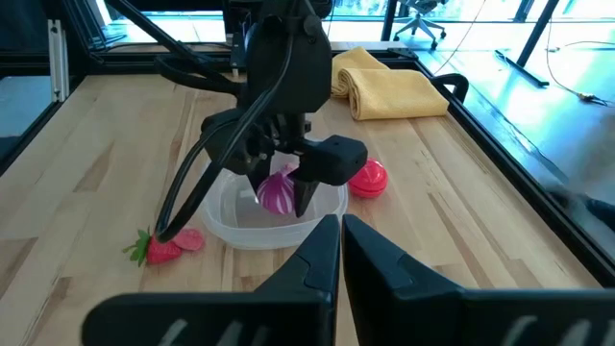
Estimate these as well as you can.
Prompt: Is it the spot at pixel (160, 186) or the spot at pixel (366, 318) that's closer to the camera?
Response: spot at pixel (366, 318)

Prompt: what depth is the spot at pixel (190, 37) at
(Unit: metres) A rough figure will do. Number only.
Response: 0.83

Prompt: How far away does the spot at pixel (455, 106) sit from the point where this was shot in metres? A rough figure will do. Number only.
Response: 0.61

